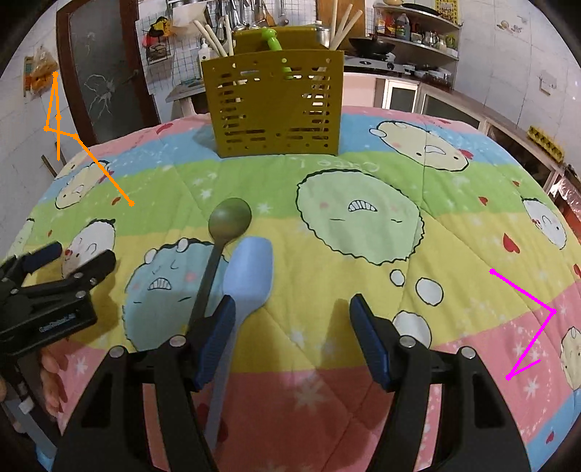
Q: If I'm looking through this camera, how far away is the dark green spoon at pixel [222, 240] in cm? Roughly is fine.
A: 17
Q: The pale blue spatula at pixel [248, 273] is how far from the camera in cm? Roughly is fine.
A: 14
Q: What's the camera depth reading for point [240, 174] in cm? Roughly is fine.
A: 23
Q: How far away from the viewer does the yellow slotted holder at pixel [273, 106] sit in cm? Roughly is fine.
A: 22
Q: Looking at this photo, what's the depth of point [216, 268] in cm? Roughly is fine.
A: 15
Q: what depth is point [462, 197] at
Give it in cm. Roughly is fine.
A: 19
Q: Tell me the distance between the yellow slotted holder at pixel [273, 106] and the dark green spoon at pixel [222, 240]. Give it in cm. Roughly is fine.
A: 16
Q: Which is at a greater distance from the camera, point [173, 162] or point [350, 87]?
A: point [350, 87]
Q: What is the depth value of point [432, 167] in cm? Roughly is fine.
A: 23
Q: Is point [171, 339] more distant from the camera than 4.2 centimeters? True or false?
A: True
